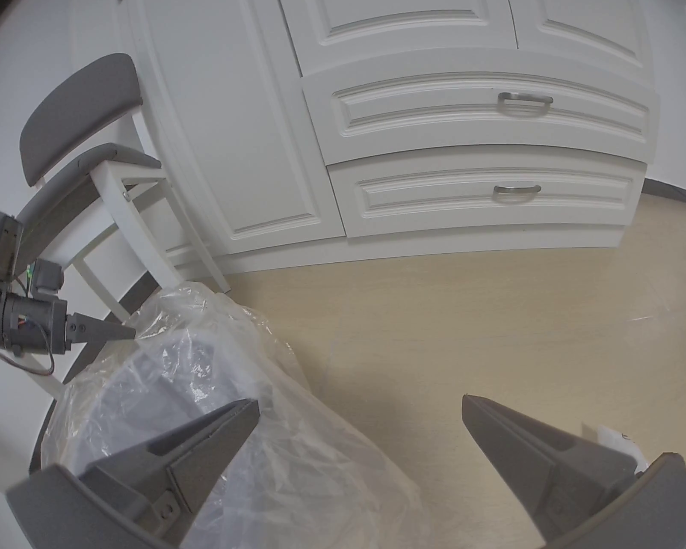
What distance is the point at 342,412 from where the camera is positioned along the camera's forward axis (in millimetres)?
306

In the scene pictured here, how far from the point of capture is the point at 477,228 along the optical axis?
0.468 metres

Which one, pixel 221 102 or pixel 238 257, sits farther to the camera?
pixel 238 257

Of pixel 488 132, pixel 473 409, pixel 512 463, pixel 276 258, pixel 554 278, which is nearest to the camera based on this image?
pixel 512 463

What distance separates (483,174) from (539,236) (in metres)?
0.233

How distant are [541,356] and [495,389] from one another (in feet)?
0.348

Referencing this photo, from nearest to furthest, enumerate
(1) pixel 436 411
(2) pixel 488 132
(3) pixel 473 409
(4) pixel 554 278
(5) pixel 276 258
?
(3) pixel 473 409 < (1) pixel 436 411 < (2) pixel 488 132 < (4) pixel 554 278 < (5) pixel 276 258

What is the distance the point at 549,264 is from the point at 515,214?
0.500ft

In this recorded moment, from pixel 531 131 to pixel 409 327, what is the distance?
44.6 cm

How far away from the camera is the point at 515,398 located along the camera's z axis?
23.7cm

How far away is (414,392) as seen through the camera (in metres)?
0.298

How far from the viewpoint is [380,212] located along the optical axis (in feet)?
1.623

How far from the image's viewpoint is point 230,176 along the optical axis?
0.504m

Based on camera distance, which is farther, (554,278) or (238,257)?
(238,257)

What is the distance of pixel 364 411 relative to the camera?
0.298 metres

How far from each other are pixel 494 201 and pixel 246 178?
1.883 ft

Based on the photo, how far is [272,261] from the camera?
67.5 cm

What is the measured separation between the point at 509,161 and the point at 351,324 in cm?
46.2

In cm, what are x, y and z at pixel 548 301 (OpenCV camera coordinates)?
(41.0, 4.7, 33.7)

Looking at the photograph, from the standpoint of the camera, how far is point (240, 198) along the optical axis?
0.540m

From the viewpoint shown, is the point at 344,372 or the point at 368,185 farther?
the point at 368,185

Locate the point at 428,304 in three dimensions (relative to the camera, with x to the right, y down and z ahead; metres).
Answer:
(0.173, 0.059, 0.427)

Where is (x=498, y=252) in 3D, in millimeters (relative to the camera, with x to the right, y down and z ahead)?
(392, -61, 485)
